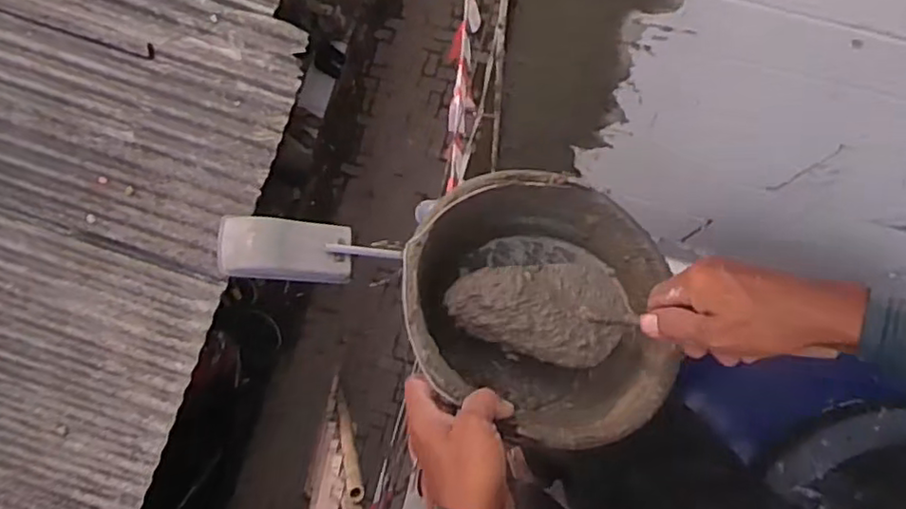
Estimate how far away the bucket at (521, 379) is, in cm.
59.2
